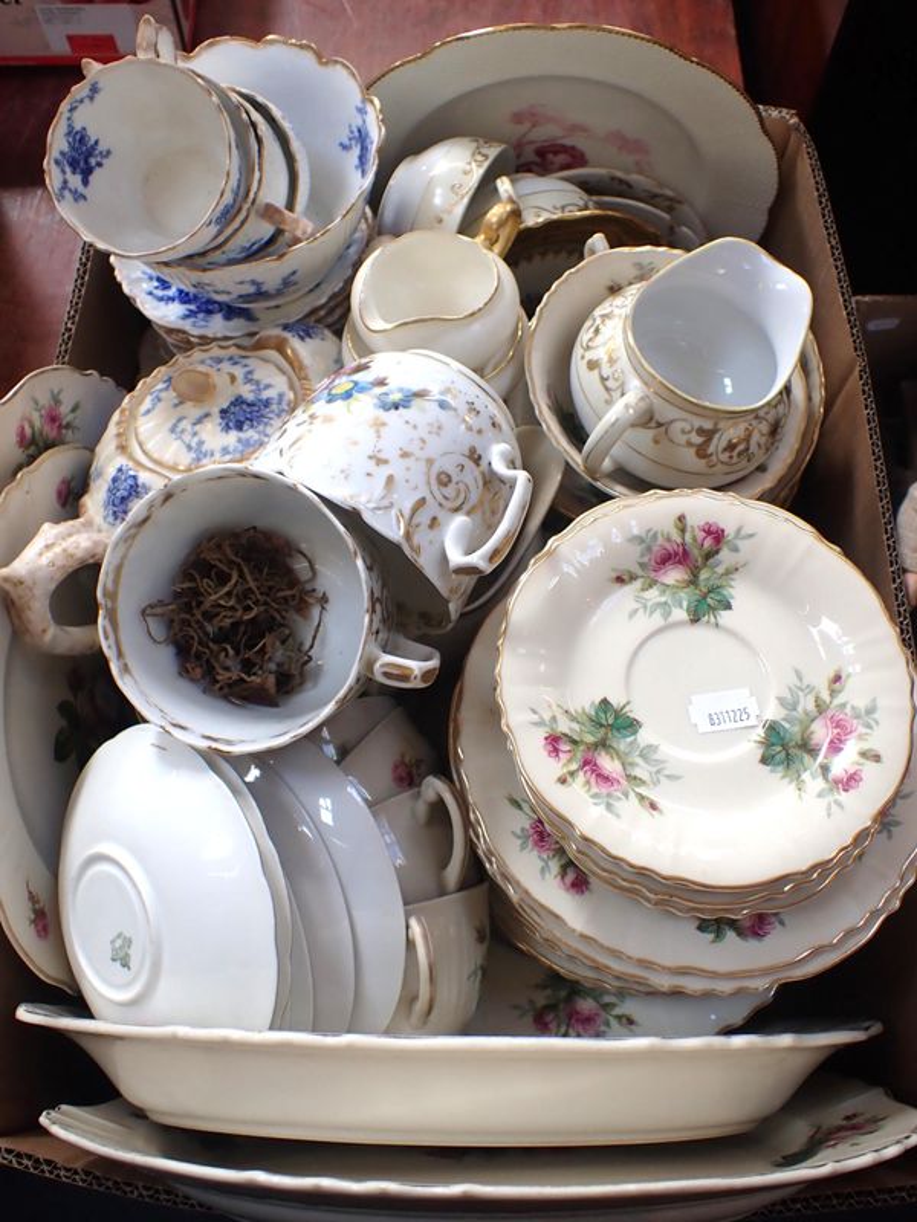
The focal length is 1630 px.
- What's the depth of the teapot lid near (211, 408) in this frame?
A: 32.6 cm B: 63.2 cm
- B
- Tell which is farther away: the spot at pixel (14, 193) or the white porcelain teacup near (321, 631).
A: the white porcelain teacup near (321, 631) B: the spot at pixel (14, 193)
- B
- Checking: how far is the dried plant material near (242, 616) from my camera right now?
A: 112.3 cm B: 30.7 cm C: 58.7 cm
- C
